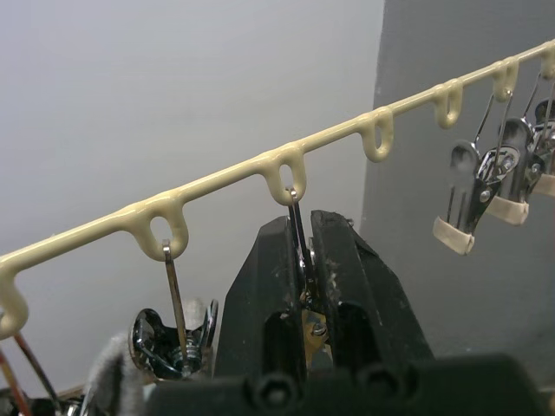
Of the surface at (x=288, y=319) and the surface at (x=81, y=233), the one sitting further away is the surface at (x=81, y=233).
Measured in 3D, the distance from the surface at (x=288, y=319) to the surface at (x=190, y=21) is 66.9 centimeters.
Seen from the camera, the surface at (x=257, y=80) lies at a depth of 68.9 centimeters.
